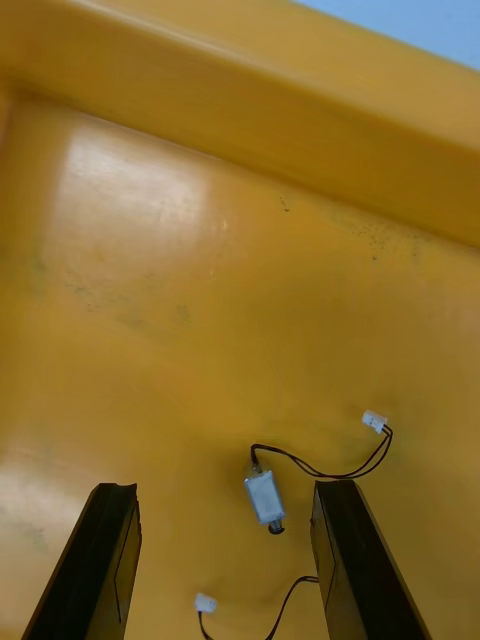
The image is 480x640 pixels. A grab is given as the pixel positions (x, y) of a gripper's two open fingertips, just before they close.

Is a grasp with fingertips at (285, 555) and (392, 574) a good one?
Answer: No

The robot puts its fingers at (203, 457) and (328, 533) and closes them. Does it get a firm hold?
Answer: Yes

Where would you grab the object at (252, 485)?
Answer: [[227, 510], [307, 485]]

